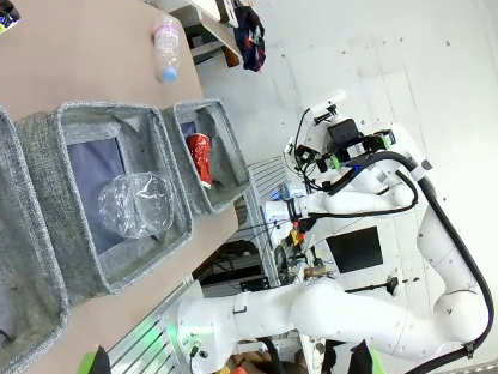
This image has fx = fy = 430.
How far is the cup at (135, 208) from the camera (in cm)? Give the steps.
Real size ≈ 10.3 cm
Edges: (132, 173), (138, 238)
Size in the image = √((138 − 132)² + (238 − 173)²) = 65 px
Depth = focal length × real size ÷ size in the image = 430 × 10.3 ÷ 65 = 68.1 cm
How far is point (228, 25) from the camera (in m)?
2.285
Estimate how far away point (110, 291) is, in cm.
46.6
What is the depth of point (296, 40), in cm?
330.0
